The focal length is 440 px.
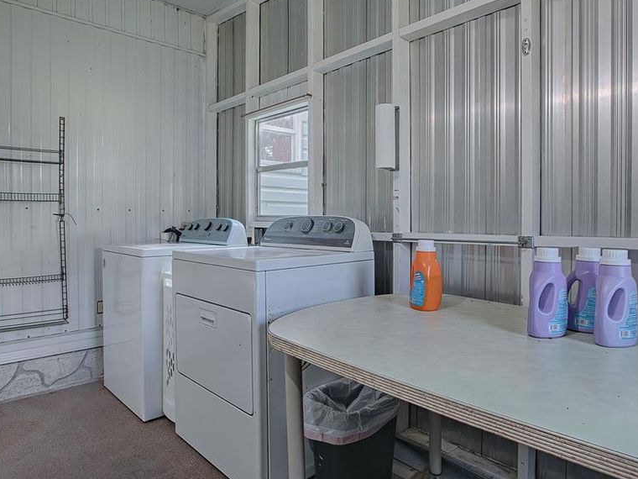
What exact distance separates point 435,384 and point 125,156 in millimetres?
3104

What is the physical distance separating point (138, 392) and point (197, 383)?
2.33 feet

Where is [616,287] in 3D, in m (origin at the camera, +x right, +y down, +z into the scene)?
(0.81, 0.13, 1.16)

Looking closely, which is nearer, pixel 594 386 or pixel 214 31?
pixel 594 386

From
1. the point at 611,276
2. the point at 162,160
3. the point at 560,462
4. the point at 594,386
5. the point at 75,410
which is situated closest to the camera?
the point at 594,386

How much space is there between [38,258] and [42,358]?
67 cm

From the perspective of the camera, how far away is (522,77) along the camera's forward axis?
1.81 m

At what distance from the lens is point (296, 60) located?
298 centimetres

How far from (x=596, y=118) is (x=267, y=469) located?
1.94 m

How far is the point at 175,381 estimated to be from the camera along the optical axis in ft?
7.98

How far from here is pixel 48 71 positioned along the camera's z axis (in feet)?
9.96

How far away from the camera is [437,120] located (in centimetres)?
221

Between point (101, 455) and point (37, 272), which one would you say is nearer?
point (101, 455)

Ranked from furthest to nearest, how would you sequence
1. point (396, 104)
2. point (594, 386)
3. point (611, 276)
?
point (396, 104)
point (611, 276)
point (594, 386)

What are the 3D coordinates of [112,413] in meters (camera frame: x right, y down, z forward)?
(-1.25, 1.05, 2.76)

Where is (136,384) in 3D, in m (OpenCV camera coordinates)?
(-1.08, 0.86, 2.70)

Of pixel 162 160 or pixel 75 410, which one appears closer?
pixel 75 410

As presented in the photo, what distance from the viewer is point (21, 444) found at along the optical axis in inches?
94.9

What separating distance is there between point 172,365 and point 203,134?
203 centimetres

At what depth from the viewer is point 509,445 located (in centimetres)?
193

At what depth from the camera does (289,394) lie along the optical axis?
1.46 m

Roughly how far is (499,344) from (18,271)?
2991 mm

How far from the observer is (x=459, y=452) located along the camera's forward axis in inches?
82.2
